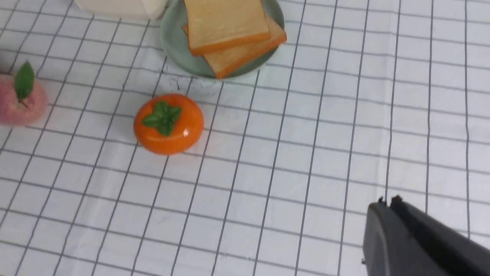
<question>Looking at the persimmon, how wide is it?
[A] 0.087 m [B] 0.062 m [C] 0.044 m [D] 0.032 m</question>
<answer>[A] 0.087 m</answer>
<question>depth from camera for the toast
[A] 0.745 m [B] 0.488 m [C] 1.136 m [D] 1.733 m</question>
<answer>[B] 0.488 m</answer>
